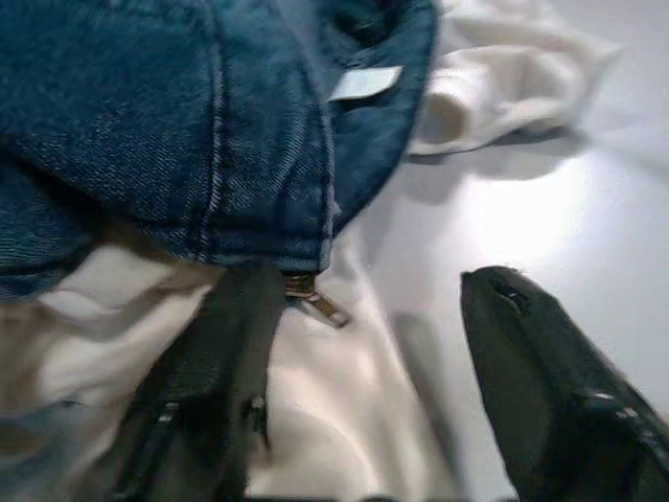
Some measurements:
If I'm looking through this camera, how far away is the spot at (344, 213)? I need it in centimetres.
about 12.8 centimetres
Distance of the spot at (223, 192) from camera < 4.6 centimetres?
no
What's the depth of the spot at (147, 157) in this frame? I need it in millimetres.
about 85 millimetres
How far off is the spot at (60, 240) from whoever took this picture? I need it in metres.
about 0.088 metres
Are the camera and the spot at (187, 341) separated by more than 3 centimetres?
yes
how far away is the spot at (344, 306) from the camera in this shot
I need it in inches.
about 5.2 inches
